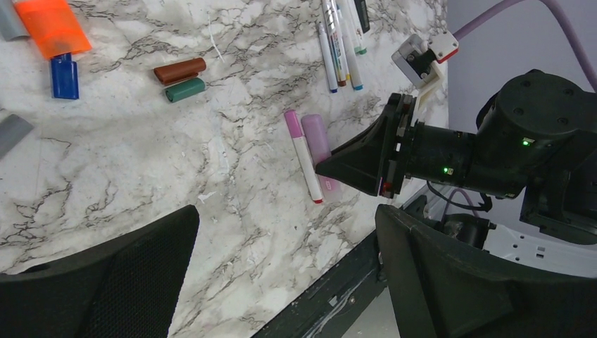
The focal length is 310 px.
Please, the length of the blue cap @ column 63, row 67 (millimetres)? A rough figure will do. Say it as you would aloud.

Twenty-seven millimetres

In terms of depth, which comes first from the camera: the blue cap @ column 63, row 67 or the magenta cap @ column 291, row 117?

The blue cap

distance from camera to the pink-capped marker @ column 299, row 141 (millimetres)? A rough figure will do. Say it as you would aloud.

Three hundred fifty-three millimetres

